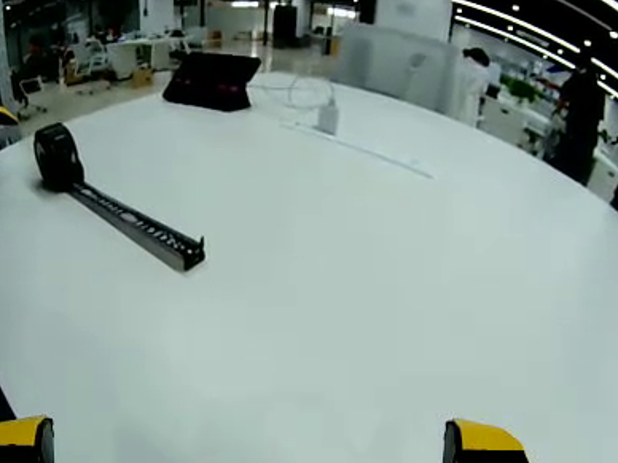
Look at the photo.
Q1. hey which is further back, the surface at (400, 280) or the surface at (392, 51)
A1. The surface at (392, 51) sits farther back.

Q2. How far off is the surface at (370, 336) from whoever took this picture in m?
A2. Maybe 0.25 meters.

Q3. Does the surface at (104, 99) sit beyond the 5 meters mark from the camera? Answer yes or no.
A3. no

